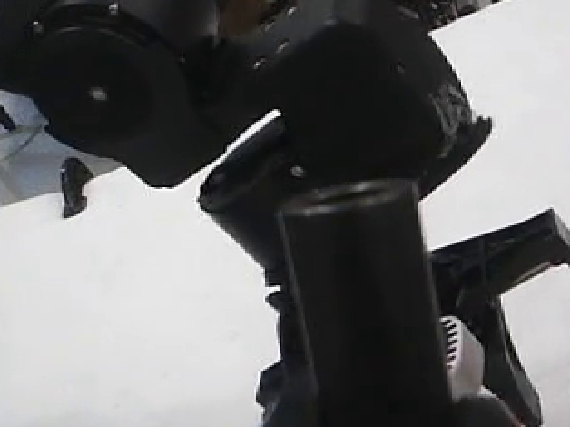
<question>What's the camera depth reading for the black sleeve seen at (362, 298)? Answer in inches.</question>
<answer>4.3 inches.</answer>
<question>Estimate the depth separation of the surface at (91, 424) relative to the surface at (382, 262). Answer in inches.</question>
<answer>18.8 inches.</answer>
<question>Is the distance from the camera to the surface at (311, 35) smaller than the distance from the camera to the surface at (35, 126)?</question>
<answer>Yep.</answer>
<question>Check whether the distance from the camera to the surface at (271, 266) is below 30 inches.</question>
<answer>Yep.</answer>
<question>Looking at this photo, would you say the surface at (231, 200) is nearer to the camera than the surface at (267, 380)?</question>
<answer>Yep.</answer>
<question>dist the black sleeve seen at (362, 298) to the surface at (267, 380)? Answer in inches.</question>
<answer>12.4 inches.</answer>
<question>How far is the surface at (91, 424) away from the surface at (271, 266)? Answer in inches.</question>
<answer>10.7 inches.</answer>
